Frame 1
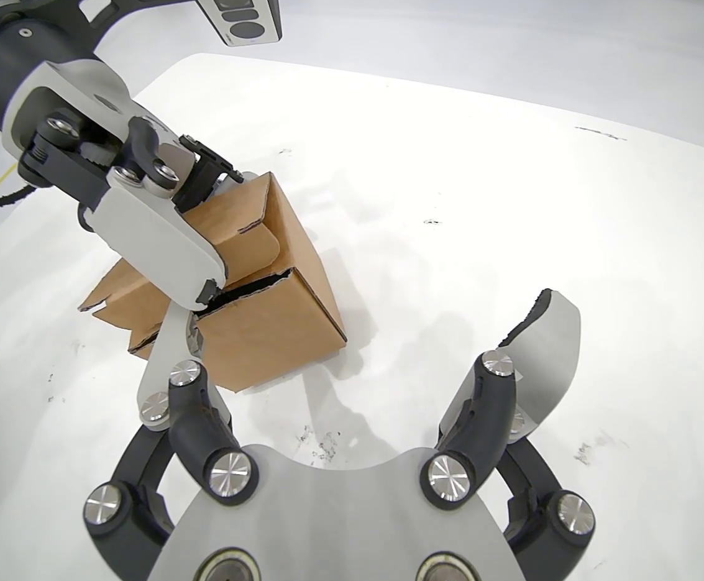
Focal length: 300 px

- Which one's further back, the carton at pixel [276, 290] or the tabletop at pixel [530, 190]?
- the tabletop
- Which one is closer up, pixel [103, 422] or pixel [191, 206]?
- pixel [191, 206]
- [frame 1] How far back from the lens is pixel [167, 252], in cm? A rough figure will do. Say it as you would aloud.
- ten centimetres
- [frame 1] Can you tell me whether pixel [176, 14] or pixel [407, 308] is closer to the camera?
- pixel [407, 308]
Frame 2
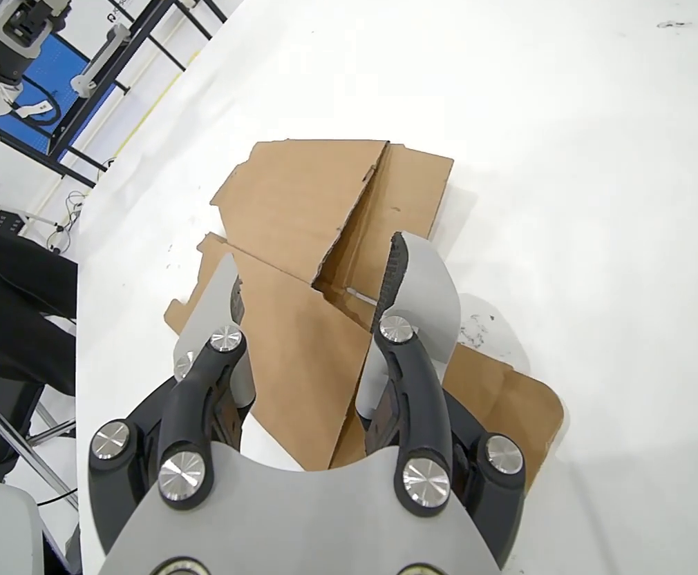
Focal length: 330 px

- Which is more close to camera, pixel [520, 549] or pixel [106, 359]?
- pixel [520, 549]
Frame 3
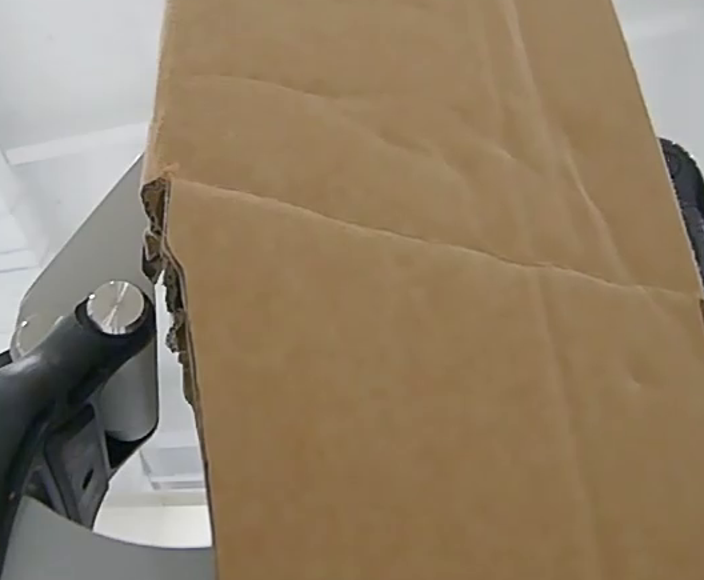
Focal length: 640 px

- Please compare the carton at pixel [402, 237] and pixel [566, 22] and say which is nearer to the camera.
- the carton at pixel [402, 237]
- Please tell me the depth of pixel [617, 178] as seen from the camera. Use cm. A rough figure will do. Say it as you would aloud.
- nine centimetres
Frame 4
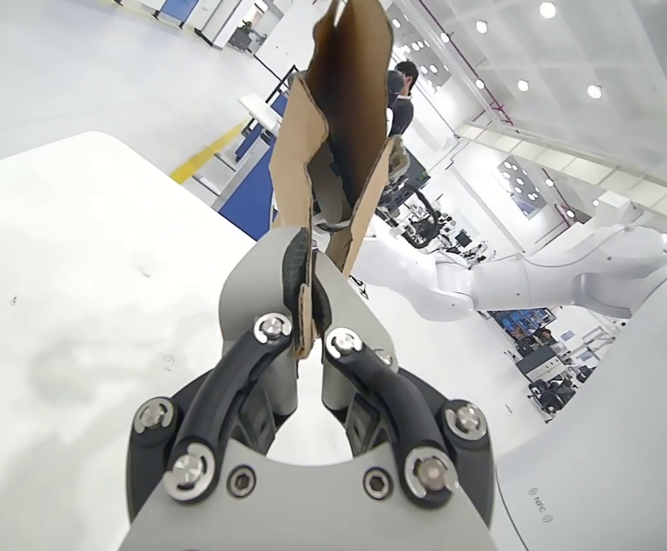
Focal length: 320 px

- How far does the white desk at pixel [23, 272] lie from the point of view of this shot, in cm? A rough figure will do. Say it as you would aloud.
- thirty centimetres
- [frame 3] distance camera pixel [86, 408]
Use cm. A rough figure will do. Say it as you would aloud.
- eight centimetres
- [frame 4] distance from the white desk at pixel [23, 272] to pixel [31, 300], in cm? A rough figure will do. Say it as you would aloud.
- four centimetres
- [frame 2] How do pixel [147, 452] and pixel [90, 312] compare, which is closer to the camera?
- pixel [147, 452]
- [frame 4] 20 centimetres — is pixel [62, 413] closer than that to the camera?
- no
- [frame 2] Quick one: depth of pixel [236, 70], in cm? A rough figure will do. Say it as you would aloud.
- thirty-seven centimetres
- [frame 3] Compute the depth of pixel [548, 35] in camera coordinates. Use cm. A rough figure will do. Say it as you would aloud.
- ten centimetres
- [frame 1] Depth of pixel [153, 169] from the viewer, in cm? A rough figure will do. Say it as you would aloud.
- ten centimetres
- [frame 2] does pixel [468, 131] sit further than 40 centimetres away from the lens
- no
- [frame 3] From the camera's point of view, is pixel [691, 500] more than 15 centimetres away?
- no
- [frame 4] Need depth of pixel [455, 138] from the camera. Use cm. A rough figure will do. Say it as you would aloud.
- six hundred sixty-five centimetres
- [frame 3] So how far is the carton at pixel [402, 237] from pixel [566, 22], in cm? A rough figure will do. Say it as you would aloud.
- five centimetres
